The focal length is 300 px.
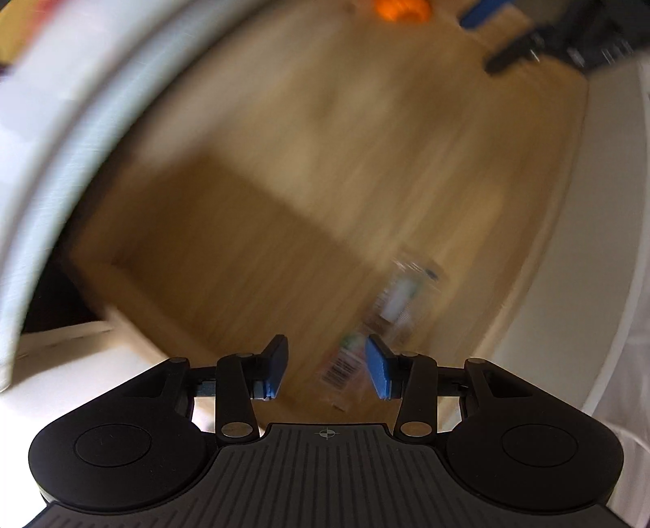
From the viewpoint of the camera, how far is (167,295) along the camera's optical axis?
205 mm

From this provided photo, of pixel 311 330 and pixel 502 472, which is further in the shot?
pixel 311 330

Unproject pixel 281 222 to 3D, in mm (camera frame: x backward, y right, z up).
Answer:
(-214, -31, 37)

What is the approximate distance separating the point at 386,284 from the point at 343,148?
0.106 m

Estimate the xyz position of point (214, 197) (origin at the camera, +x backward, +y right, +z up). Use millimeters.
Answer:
(-210, -81, 56)

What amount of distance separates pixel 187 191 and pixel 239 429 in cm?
19.3

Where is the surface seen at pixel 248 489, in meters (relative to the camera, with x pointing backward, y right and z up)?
(-0.044, -0.014, -0.039)

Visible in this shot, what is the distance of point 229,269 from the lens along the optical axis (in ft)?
0.691

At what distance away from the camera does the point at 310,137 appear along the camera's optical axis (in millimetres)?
216

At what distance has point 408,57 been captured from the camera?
0.224 meters

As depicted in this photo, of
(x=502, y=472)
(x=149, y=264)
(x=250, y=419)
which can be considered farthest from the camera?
(x=149, y=264)

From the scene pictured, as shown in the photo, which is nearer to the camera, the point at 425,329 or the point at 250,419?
the point at 250,419

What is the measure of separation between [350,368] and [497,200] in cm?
18.3

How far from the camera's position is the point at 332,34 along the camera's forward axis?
21.7 centimetres

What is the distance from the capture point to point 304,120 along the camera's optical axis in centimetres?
21.6

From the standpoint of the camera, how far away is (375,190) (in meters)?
0.219

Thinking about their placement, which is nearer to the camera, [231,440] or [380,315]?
[231,440]

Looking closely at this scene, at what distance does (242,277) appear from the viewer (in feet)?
0.693

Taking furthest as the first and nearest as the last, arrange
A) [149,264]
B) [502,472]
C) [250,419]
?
[149,264] > [250,419] > [502,472]

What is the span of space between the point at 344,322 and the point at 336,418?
0.243 ft

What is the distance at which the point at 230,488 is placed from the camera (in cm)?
4.4

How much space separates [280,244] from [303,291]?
0.037 meters

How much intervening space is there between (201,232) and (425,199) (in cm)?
16.9
